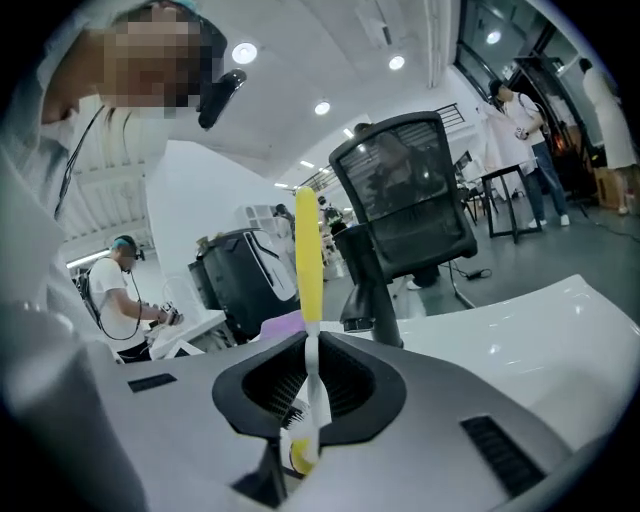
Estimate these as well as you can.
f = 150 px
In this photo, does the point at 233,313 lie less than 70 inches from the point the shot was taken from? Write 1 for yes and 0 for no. 1
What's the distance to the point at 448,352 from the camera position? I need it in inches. 5.7 inches.
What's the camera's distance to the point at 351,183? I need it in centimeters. 56.4 centimeters.
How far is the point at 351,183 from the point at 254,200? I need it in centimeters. 304.8 centimeters.
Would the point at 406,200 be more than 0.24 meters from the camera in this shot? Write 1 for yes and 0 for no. 1
